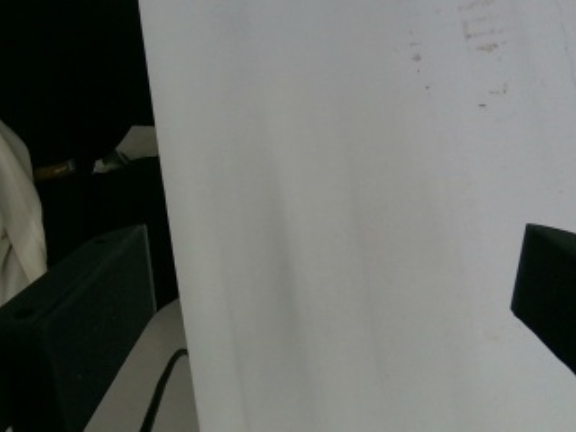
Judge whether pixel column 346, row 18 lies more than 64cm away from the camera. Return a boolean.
False
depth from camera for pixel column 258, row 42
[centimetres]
Around 26.6cm.
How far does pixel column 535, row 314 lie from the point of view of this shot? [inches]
Around 3.6in.
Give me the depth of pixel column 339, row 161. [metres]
Around 0.264m.
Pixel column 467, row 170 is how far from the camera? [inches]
Around 10.7in.
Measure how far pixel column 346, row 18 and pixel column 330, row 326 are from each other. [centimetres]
Around 21.2cm.
